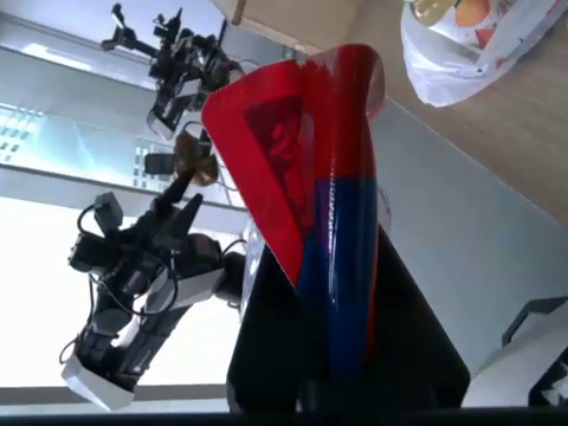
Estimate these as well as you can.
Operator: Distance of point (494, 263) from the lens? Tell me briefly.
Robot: Roughly 4.1 ft from the viewpoint.
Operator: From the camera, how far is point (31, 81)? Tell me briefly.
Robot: Maybe 10.9 ft.
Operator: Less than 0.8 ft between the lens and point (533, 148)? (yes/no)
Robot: No.
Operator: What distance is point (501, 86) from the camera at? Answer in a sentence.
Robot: That's 1.6 ft.
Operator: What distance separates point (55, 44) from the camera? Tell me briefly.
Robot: Approximately 11.4 ft.
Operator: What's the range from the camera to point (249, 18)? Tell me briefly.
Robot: Estimated at 2.6 ft.
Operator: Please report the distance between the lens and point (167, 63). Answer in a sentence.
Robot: Point (167, 63) sits about 5.3 ft away.
